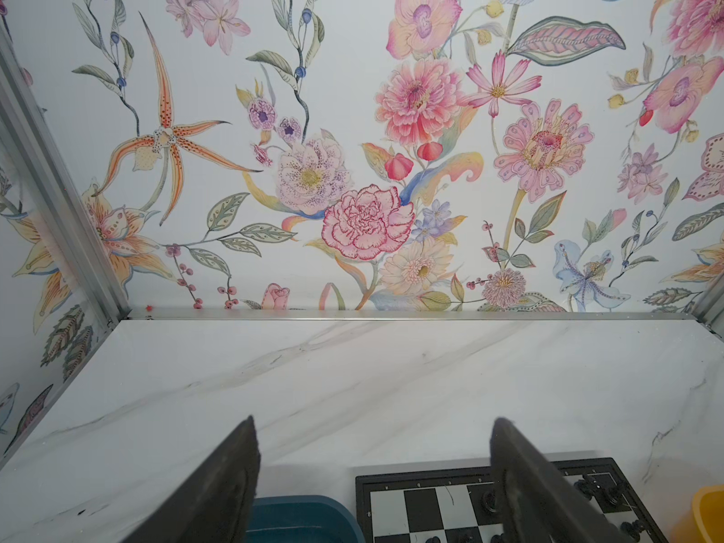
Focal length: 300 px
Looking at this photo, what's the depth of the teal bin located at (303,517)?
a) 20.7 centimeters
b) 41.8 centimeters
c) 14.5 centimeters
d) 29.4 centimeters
d) 29.4 centimeters

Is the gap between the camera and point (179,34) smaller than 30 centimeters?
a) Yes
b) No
b) No

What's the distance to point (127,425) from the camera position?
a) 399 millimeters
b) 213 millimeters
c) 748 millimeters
a) 399 millimeters

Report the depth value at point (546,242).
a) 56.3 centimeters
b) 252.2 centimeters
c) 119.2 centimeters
a) 56.3 centimeters

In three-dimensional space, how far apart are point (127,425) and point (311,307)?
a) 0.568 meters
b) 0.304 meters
b) 0.304 meters

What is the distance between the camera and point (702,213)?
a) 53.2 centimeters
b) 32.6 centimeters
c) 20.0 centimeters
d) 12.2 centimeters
a) 53.2 centimeters

